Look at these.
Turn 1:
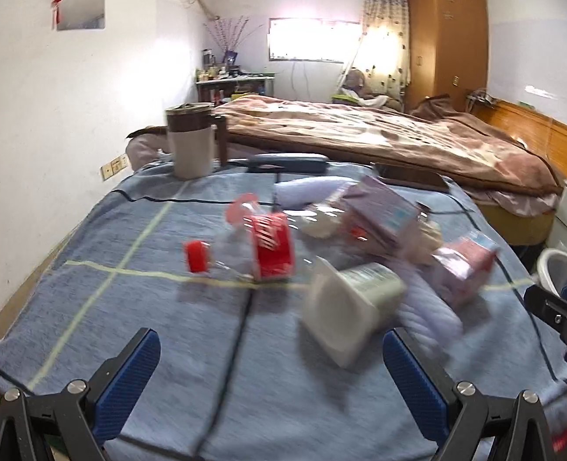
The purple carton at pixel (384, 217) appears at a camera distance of 21.6 centimeters.
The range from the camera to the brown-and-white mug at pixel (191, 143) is 42.2 centimeters.
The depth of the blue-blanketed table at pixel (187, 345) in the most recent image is 18.2 centimeters.
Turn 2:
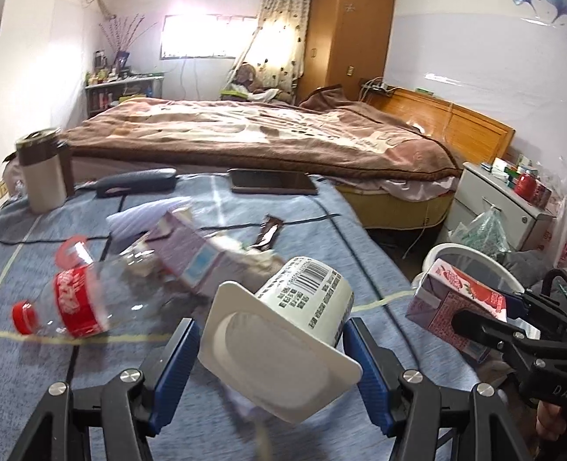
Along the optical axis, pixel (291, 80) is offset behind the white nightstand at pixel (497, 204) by 175.7 centimeters.
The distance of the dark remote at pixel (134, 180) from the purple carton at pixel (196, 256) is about 29.8 centimeters.
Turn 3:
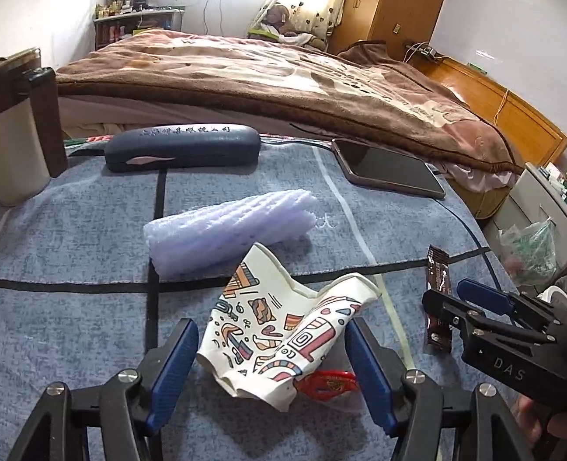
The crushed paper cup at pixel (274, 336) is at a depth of 12.8 centimeters.
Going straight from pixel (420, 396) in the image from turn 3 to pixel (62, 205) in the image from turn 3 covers 24.7 centimeters.
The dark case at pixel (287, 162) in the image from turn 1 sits 47.5 centimeters from the camera.
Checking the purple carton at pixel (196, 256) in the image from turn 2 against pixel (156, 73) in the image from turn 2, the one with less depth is the purple carton at pixel (196, 256) in the image from turn 2.
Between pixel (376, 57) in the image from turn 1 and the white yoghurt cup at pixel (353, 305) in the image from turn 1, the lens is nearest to the white yoghurt cup at pixel (353, 305) in the image from turn 1.
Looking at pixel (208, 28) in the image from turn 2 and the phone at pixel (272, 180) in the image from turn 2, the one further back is pixel (208, 28) in the image from turn 2.
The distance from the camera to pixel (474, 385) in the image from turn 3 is 13.9 centimeters.
